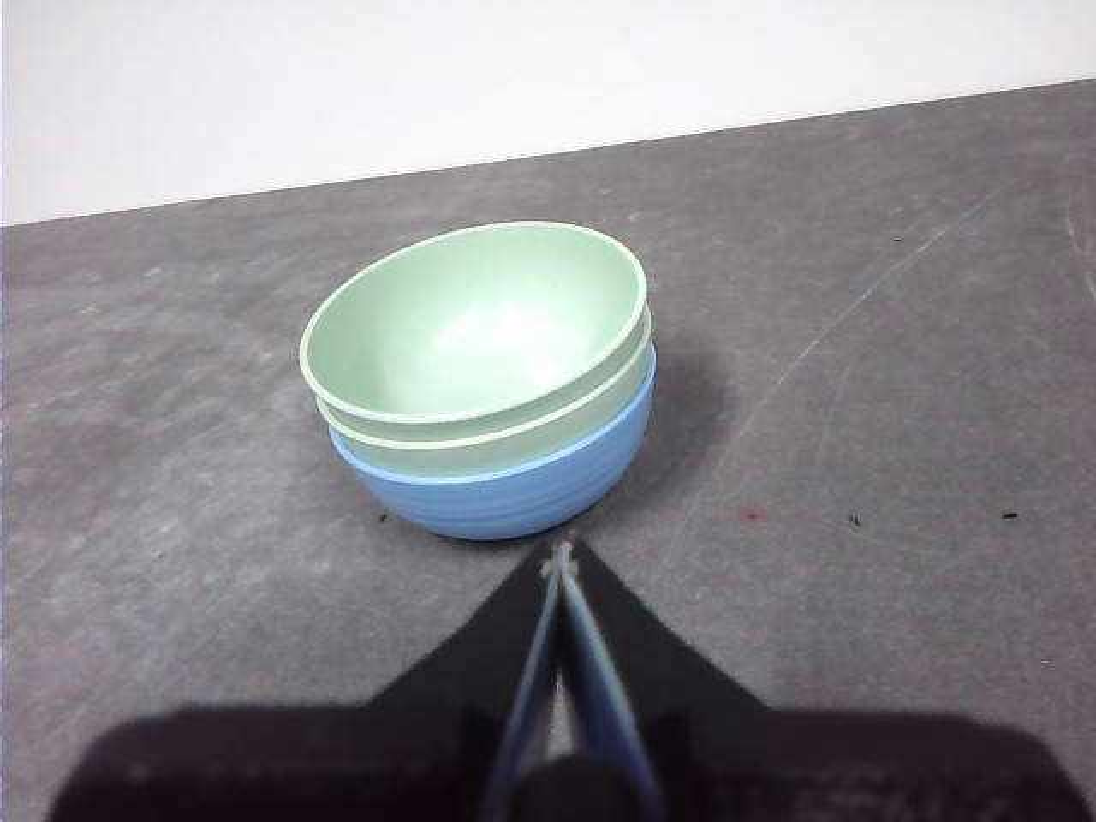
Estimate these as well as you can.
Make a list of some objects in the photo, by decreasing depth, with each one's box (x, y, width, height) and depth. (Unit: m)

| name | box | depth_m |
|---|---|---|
| light green bowl | [300, 223, 346, 219] | 0.364 |
| blue bowl | [329, 351, 327, 188] | 0.274 |
| light green bowl | [317, 312, 335, 164] | 0.259 |

